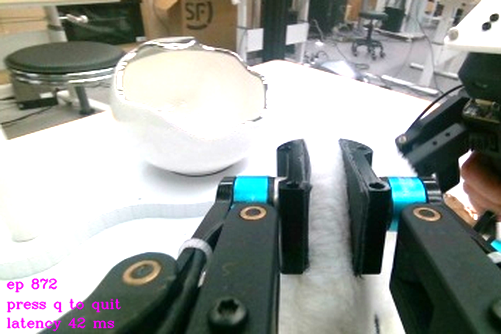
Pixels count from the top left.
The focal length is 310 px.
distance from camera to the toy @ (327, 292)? 9 cm
